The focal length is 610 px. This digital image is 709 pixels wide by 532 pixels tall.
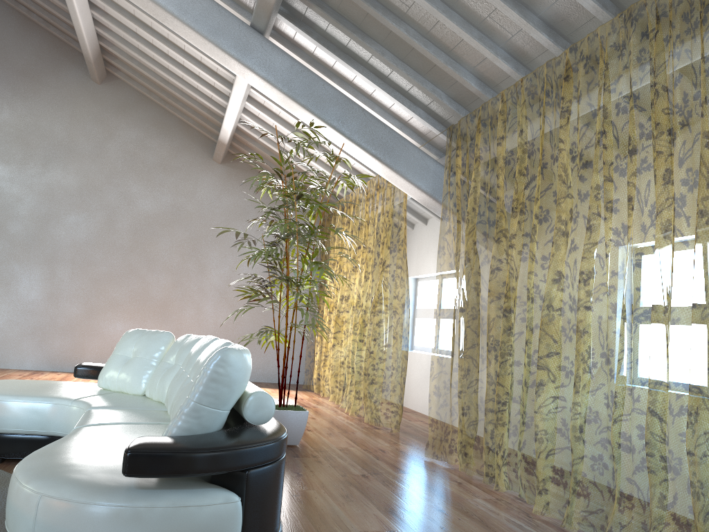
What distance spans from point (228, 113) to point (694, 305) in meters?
8.05

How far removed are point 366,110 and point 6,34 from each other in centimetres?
626

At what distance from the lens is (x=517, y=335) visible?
9.64 metres

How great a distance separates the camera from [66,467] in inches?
76.9

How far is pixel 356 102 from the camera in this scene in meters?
5.59

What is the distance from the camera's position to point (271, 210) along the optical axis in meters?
4.69

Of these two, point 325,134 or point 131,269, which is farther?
point 131,269

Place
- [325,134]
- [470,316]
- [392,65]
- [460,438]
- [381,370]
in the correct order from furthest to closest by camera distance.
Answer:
[381,370], [470,316], [460,438], [325,134], [392,65]

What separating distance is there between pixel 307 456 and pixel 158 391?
1.20m

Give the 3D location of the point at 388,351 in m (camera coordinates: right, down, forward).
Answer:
(0.77, 1.96, 14.04)

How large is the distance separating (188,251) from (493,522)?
6878mm

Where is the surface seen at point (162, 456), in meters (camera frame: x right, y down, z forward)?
(-0.56, 0.55, 1.78)

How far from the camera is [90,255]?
861 cm

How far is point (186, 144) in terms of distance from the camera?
29.9ft

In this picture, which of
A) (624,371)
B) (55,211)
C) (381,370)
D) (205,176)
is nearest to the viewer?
(55,211)

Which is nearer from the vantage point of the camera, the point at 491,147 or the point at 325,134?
the point at 325,134

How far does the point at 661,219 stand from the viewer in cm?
1058

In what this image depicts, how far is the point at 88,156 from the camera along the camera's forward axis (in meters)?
8.70

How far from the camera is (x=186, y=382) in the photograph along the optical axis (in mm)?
2779

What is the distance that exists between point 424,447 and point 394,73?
9.90ft

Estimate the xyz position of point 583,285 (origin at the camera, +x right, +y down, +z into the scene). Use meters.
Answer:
(4.67, 0.40, 12.53)

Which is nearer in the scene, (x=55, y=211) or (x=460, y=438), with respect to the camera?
(x=55, y=211)

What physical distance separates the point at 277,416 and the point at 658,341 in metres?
8.90
